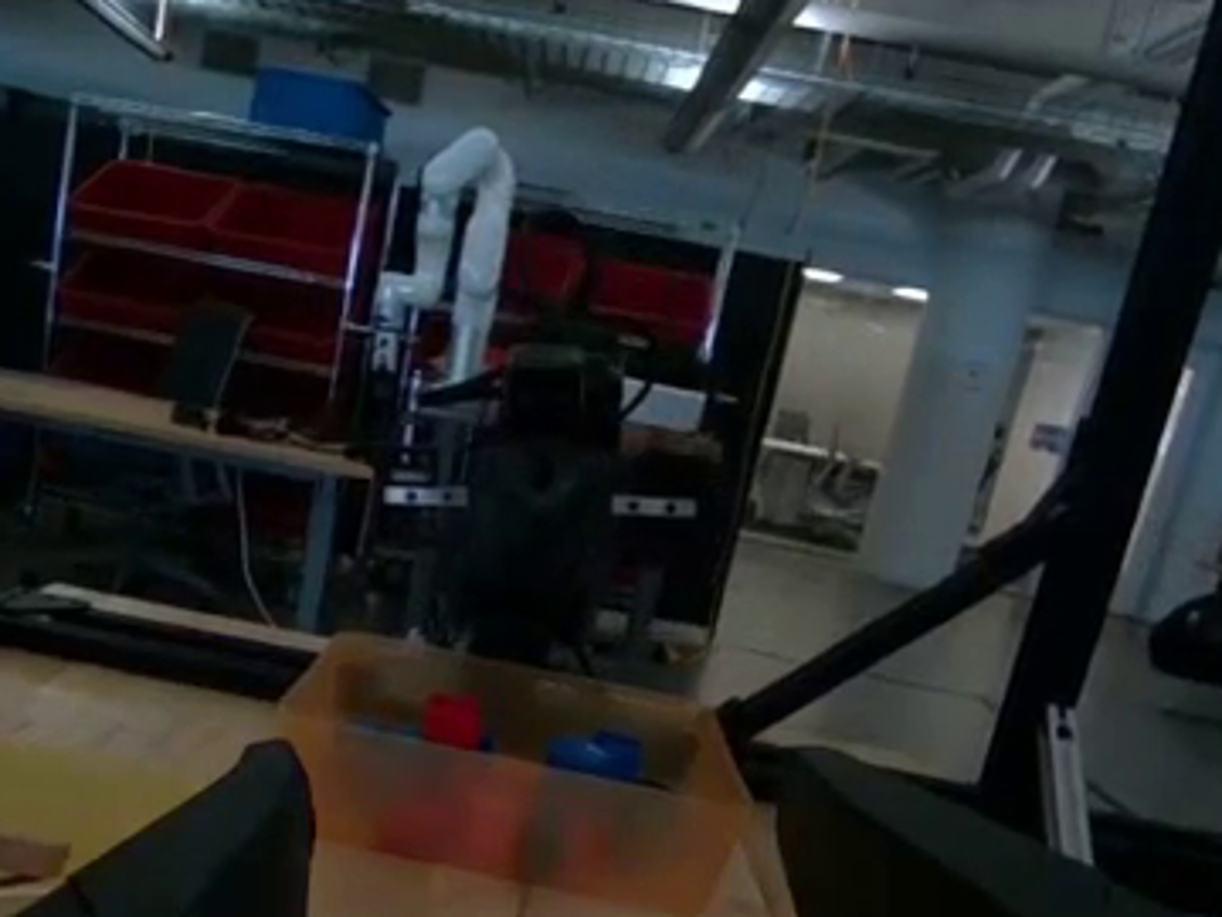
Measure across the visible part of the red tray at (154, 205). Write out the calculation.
Real size: about 49.8 cm
Edges: (78, 189), (215, 214)
Size in pixels = sqrt((215 - 78)^2 + (214 - 189)^2) = 139 px
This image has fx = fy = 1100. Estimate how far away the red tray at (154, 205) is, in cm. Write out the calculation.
Depth = focal length * real size / size in pixels = 1100 * 49.8 / 139 = 394.1 cm
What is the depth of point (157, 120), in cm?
402.7
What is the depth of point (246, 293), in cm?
406.8
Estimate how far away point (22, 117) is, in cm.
394.7
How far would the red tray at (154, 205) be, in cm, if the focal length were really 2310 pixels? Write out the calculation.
Depth = focal length * real size / size in pixels = 2310 * 49.8 / 139 = 827.6 cm
